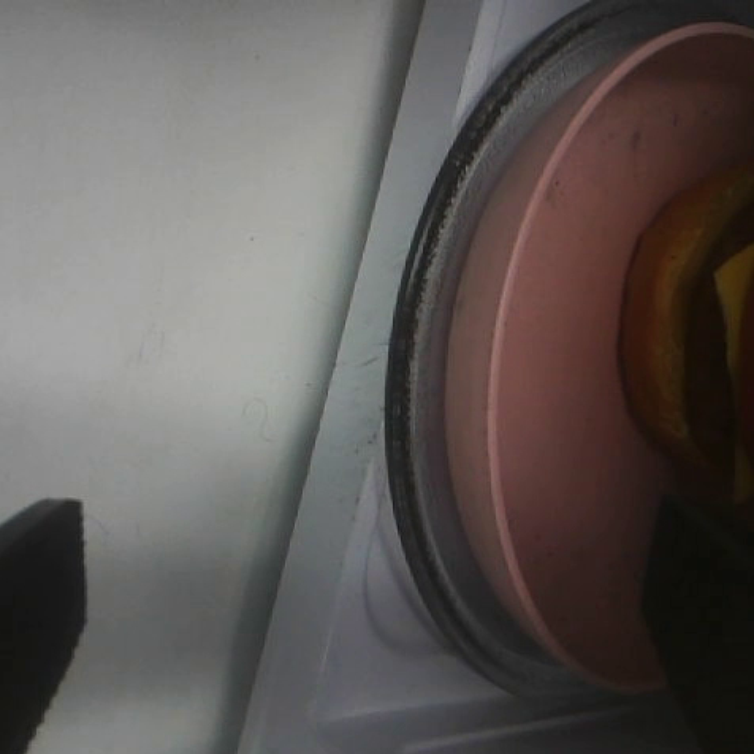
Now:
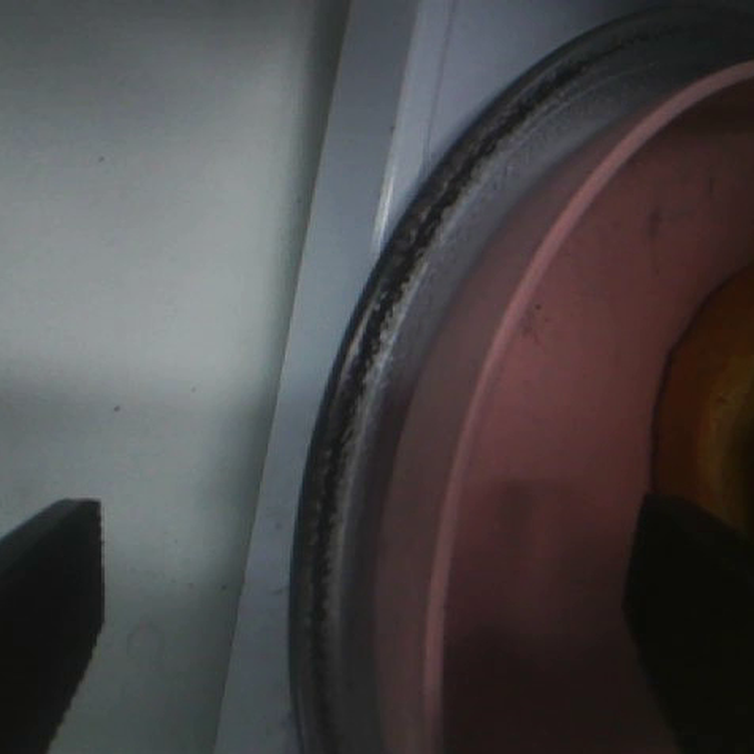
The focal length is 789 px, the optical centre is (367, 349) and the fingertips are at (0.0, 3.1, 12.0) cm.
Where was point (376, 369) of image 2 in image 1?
[452, 207]
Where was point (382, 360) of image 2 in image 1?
[456, 203]
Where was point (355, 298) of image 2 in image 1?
[443, 156]
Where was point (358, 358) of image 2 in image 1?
[443, 197]
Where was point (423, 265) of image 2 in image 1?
[486, 142]
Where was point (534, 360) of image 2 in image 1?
[552, 220]
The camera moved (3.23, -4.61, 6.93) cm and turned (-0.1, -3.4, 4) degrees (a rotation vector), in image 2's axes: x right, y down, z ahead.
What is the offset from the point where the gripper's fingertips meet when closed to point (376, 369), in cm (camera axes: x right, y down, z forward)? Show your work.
Match in image 1: (452, 207)
Lens distortion: small
Without the rotation = (452, 207) rotated by (0.1, 3.4, -4) degrees = (489, 197)
Parallax in y = 197 - 369 = -172 px
Pixels from centre = 197 - 349 = -152 px
Depth = (focal length · move down - pixels from centre · move ahead) / parallax = (789 · (-4.61) - (-152) · 6.93) / (-172) = (-3637.29 - (-1053.36)) / (-172) = -2583.93 / (-172) = 15.0 cm
Right of the camera = (x - centre x) · depth / focal length = (376 - 367) · 15.0 / 789 = 0.2 cm
Down from the camera = (y - centre y) · depth / focal length = (369 - 349) · 15.0 / 789 = 0.4 cm
Offset = (right, down, depth) - fingertips = (0.2, 0.4, 15.0) - (0.0, 3.1, 12.0) = (0.2, -2.7, 3.0) cm
Between the fingers? no
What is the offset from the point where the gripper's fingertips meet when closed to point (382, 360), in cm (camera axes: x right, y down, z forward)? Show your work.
Match in image 1: (456, 203)
Lens distortion: small
Without the rotation = (456, 203) rotated by (0.1, 3.4, -4) degrees = (493, 193)
Parallax in y = 193 - 360 = -167 px
Pixels from centre = 193 - 349 = -156 px
Depth = (focal length · move down - pixels from centre · move ahead) / parallax = (789 · (-4.61) - (-156) · 6.93) / (-167) = (-3637.29 - (-1081.08)) / (-167) = -2556.21 / (-167) = 15.3 cm
Right of the camera = (x - centre x) · depth / focal length = (382 - 367) · 15.3 / 789 = 0.3 cm
Down from the camera = (y - centre y) · depth / focal length = (360 - 349) · 15.3 / 789 = 0.2 cm
Offset = (right, down, depth) - fingertips = (0.3, 0.2, 15.3) - (0.0, 3.1, 12.0) = (0.3, -2.9, 3.3) cm
Between the fingers? no
